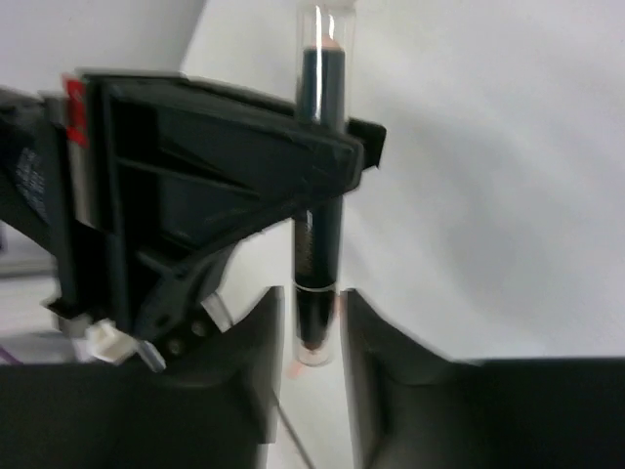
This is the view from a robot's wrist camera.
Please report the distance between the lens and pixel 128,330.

Approximately 15.2 centimetres.

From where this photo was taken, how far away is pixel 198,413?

Maybe 4.8 centimetres.

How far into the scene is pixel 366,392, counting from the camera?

The depth is 7.7 centimetres.

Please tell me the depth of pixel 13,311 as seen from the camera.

The depth is 44.0 centimetres.

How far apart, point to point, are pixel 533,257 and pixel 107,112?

29.0 centimetres

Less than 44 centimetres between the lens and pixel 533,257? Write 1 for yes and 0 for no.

1

